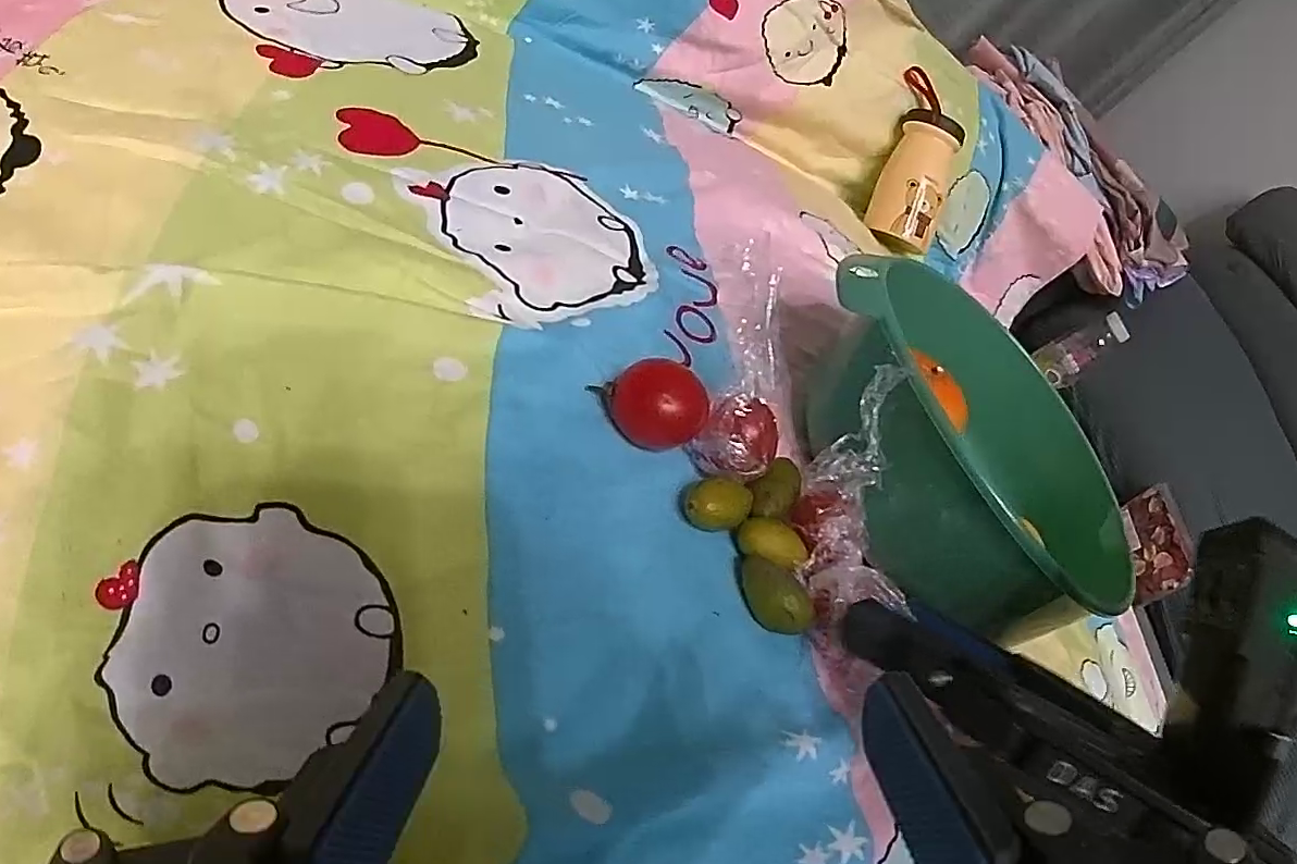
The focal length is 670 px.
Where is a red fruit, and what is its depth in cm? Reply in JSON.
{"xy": [659, 402], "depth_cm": 22.5}
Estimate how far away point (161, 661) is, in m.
0.109
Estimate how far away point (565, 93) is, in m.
0.368
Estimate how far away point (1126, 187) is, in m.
0.675
